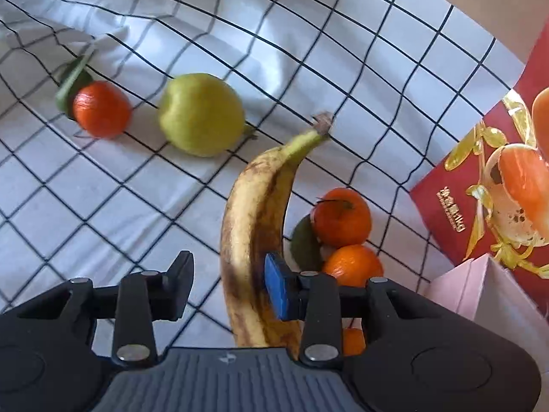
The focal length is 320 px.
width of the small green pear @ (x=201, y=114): 62 mm
